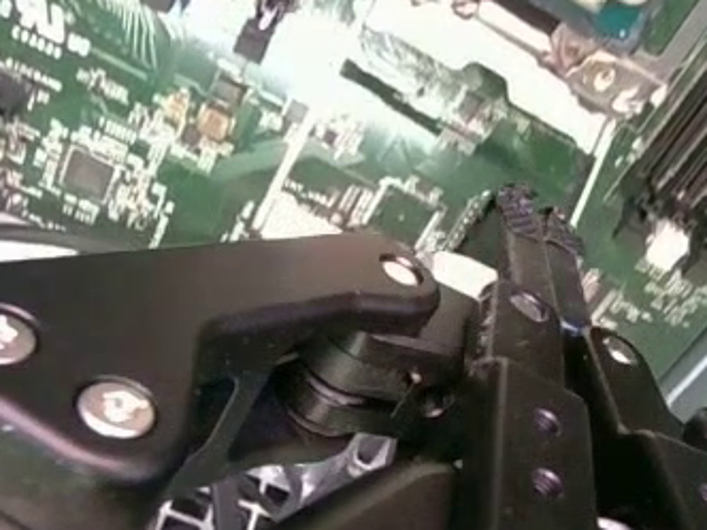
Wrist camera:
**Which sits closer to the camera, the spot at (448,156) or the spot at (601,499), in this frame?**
the spot at (601,499)

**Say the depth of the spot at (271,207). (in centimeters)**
22.1 cm

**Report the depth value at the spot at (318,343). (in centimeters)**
10.7 cm

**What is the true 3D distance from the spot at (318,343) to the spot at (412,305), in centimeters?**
1.4 cm

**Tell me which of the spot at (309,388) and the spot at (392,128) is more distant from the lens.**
the spot at (392,128)

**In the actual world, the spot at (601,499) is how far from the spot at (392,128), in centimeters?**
12.2 cm

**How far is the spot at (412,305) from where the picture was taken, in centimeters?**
11.2 cm

